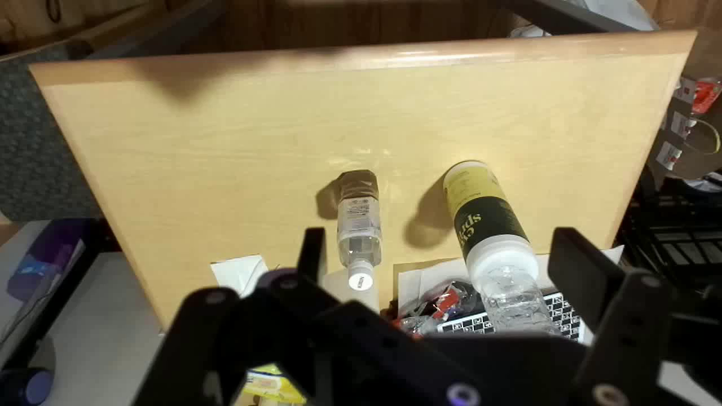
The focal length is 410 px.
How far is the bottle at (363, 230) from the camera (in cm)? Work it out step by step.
True size ≈ 5.6 cm
Opposite edges: (337, 230), (380, 230)
Apparent size = 380 - 337 = 43 px
Distance = focal length * true size / apparent size = 410 * 5.6 / 43 = 53.4 cm
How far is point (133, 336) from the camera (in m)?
1.308
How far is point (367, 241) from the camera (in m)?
0.520
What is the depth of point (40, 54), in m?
0.863
